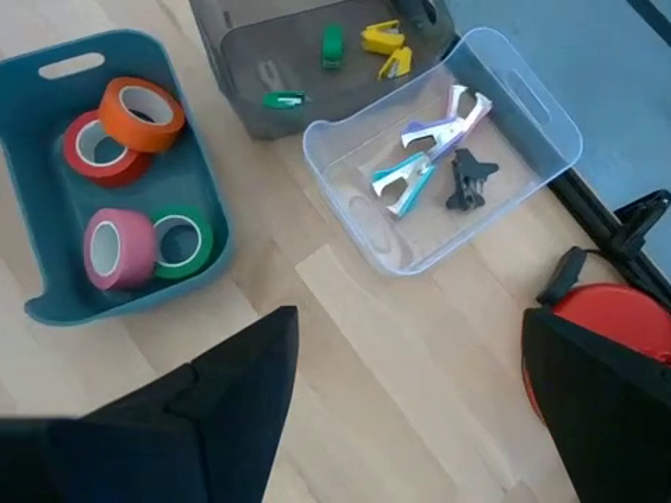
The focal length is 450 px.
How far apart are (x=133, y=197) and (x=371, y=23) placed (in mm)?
283

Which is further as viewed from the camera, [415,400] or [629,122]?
[629,122]

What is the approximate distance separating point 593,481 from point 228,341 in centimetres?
7.0

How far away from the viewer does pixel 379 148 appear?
42.4 cm

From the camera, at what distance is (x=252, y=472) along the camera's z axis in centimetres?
7.9

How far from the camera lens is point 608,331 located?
0.369m

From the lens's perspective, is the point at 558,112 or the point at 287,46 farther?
the point at 287,46

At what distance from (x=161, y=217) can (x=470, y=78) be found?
0.981 ft

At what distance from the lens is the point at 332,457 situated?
37.0 centimetres

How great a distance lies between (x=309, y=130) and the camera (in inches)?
13.75

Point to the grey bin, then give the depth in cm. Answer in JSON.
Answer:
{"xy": [242, 70], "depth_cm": 44.0}

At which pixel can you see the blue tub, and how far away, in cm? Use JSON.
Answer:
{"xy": [11, 84], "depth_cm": 35.6}

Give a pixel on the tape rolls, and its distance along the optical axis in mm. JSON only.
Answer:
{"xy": [123, 126], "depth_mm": 371}

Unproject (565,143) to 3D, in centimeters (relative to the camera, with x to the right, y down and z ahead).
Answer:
(19.1, -9.0, 36.0)

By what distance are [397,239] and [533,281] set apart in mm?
131

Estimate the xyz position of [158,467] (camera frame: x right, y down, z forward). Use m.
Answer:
(-0.019, 0.024, 0.051)

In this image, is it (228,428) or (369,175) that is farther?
(369,175)

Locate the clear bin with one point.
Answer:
[515, 104]

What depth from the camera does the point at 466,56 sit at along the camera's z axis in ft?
1.275

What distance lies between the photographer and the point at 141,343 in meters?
0.386

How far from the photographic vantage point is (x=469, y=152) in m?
0.402
